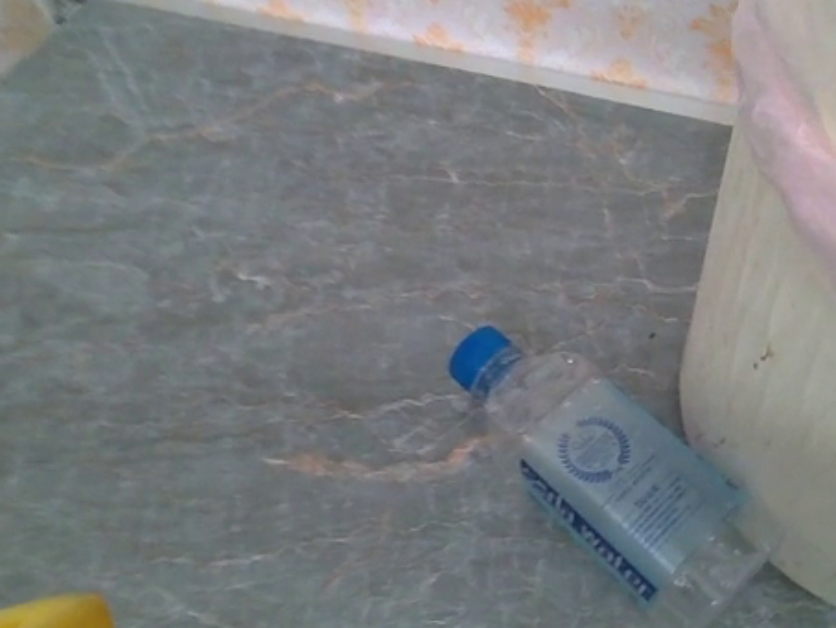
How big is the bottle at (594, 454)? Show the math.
Actual size ≈ 15.9 cm
Edges: (470, 334), (736, 591)
Size in the image = √((736 − 470)² + (591 − 334)²) = 370 px
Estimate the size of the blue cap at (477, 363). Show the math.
Actual size ≈ 3.1 cm
Edges: (459, 384), (503, 335)
Size in the image = √((503 − 459)² + (384 − 335)²) = 66 px
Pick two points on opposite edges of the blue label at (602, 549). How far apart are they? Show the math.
Actual size ≈ 7.4 cm
Edges: (522, 471), (653, 598)
Size in the image = √((653 − 522)² + (598 − 471)²) = 182 px
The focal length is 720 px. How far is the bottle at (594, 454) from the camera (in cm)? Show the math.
Distance = focal length × actual size ÷ size in the image = 720 × 15.9 ÷ 370 = 30.9 cm
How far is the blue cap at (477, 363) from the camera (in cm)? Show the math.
Distance = focal length × actual size ÷ size in the image = 720 × 3.1 ÷ 66 = 33.8 cm
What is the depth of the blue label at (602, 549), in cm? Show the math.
Distance = focal length × actual size ÷ size in the image = 720 × 7.4 ÷ 182 = 29.3 cm
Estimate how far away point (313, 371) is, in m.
0.388
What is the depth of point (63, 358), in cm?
40.2
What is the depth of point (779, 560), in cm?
30.8
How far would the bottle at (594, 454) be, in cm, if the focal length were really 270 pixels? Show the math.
Distance = focal length × actual size ÷ size in the image = 270 × 15.9 ÷ 370 = 11.6 cm
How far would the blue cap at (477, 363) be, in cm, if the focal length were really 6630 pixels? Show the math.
Distance = focal length × actual size ÷ size in the image = 6630 × 3.1 ÷ 66 = 311.4 cm
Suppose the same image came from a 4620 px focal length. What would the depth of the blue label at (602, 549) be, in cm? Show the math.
Distance = focal length × actual size ÷ size in the image = 4620 × 7.4 ÷ 182 = 187.8 cm
